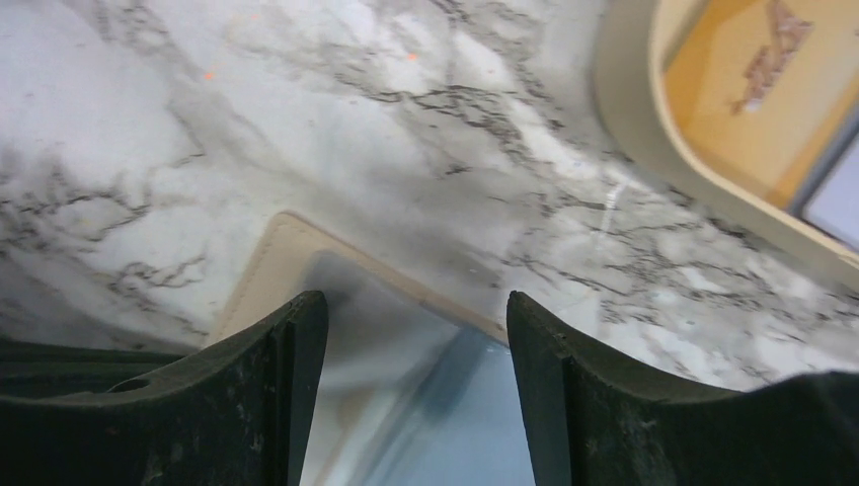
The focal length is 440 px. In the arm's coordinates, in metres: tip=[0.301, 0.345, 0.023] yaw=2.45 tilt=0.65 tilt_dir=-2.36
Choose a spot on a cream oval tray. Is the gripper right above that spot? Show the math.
Cream oval tray: pixel (645, 27)
Going straight down, the gripper lands at: (415, 291)
Error right in the image ≈ 0.054 m
Error up in the image ≈ 0.078 m
Image right, in the arm's axes = (cos(yaw), sin(yaw)) = (cos(2.45), sin(2.45)) = (-0.770, 0.638)
Image up, in the arm's axes = (-sin(yaw), cos(yaw)) = (-0.638, -0.770)
Move = error right * image right + error up * image up = 0.054 * (-0.770, 0.638) + 0.078 * (-0.638, -0.770) = (-0.091, -0.026) m
New position = tip + move = (0.301, 0.345) + (-0.091, -0.026) = (0.210, 0.319) m
Distance to move = sqrt((-0.091)^2 + (-0.026)^2) = 0.095 m
Lined up (within 0.02 m)? 0.095 >= 0.02, so no
